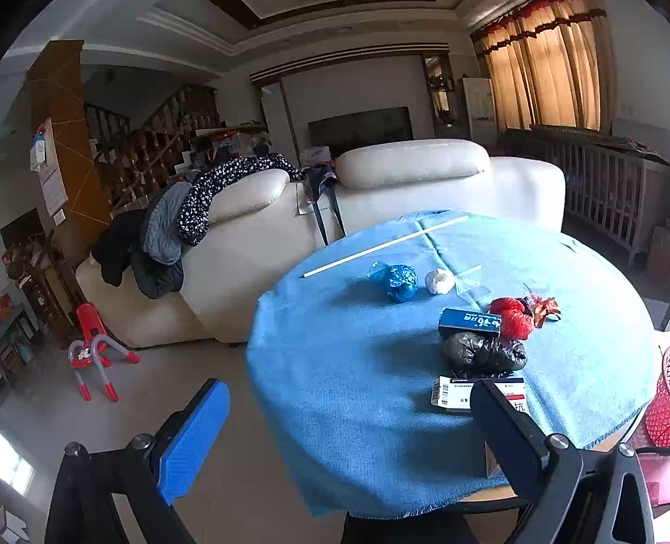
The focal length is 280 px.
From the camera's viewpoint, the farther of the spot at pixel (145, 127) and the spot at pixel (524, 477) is the spot at pixel (145, 127).
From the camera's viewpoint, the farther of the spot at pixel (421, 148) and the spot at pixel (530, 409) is the spot at pixel (421, 148).
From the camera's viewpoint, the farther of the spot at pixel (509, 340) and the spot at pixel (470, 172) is the spot at pixel (470, 172).
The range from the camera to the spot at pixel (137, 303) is 1318 millimetres.
